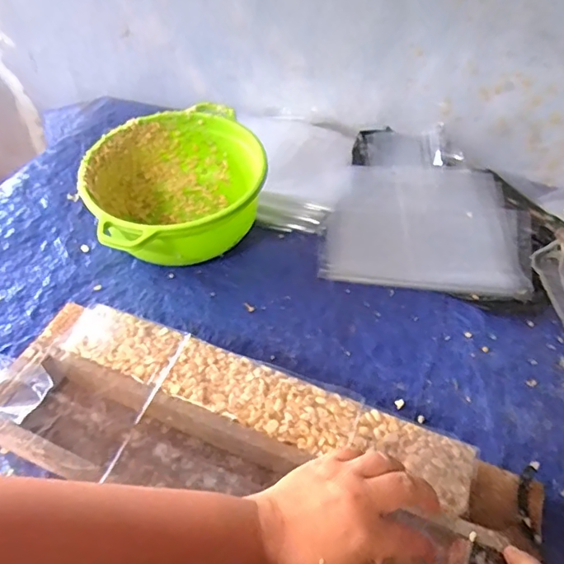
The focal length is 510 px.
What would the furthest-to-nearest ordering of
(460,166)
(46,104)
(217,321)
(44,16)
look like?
(46,104)
(44,16)
(460,166)
(217,321)

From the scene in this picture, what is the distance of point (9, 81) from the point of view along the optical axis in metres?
1.068

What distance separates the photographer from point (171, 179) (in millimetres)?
699

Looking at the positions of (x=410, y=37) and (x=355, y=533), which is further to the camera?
(x=410, y=37)

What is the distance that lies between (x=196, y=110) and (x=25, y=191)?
0.258m

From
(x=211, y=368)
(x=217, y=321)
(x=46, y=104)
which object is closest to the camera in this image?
(x=211, y=368)

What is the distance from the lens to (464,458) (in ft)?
1.374

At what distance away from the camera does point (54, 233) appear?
64.8 cm

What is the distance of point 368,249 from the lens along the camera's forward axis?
0.624m

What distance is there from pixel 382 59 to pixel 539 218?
30.4 centimetres

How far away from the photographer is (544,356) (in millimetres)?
545

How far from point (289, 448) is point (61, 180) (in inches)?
19.81

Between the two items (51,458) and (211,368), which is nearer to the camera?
(51,458)

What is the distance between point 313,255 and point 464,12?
353 millimetres

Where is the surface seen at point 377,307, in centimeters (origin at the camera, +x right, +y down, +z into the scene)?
(10.7, 2.9, 57.9)

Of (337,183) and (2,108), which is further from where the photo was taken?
(2,108)

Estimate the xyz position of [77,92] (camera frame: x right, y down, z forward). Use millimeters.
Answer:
(-392, -363, 987)

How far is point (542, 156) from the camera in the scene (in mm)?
731

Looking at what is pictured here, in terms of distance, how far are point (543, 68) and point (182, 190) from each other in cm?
48.3

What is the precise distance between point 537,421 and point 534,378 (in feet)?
0.165

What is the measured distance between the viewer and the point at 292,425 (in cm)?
43.2

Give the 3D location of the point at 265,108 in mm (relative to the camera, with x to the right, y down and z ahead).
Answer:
(-26, -281, 833)

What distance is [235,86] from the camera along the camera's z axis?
2.754 ft
